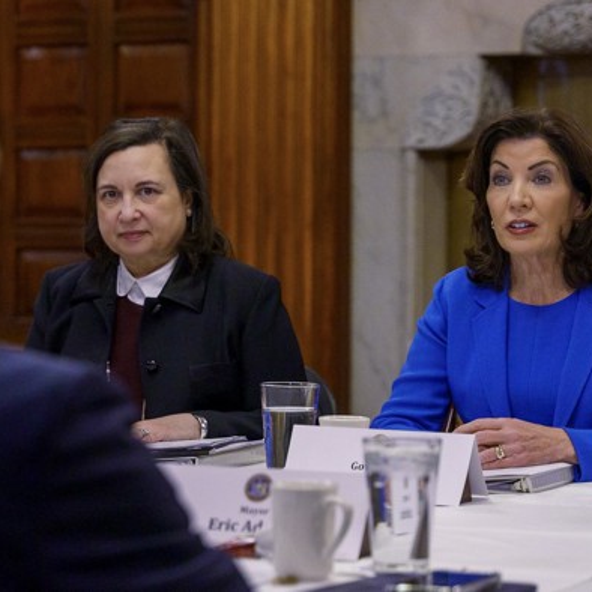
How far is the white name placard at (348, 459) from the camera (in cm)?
258.4
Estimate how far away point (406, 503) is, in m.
1.854
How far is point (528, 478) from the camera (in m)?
2.826
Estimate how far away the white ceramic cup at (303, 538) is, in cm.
186.1
